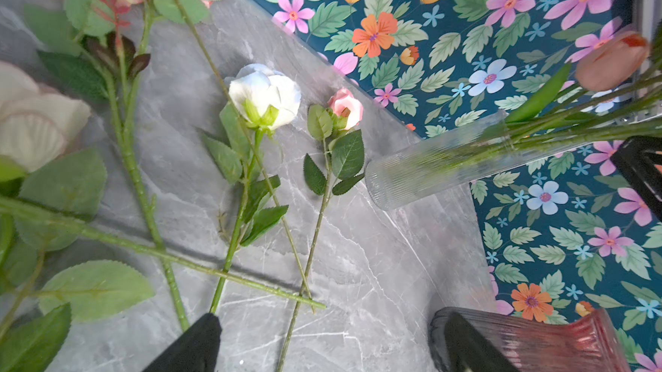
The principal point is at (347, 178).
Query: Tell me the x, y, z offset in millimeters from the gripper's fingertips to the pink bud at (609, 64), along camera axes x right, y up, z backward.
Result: [211, 136, -98]
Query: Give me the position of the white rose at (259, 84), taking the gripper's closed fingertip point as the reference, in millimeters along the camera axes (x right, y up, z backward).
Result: [-76, 141, -153]
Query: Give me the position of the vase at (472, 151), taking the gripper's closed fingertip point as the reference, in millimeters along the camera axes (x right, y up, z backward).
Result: [175, 87, -228]
